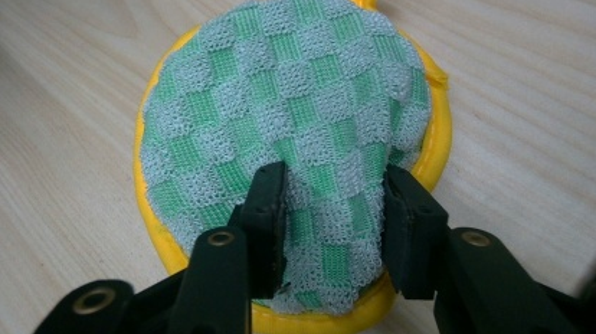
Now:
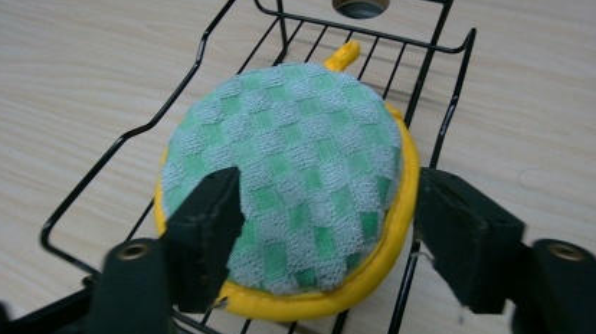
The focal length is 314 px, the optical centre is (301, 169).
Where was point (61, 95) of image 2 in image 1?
out of view
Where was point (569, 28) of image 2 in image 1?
out of view
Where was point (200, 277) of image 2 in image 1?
on the gripper
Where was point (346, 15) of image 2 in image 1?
out of view
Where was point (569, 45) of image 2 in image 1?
out of view
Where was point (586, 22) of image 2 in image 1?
out of view
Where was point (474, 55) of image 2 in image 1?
out of view
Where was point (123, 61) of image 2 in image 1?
out of view
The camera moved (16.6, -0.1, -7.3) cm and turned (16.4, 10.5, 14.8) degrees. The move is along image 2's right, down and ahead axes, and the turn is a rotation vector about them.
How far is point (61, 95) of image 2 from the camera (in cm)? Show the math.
Same point in image 1: out of view, so can't triangulate
Depth ≈ 24.8 cm
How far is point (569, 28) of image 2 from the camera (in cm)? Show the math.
Same point in image 1: out of view, so can't triangulate
Depth ≈ 24.2 cm
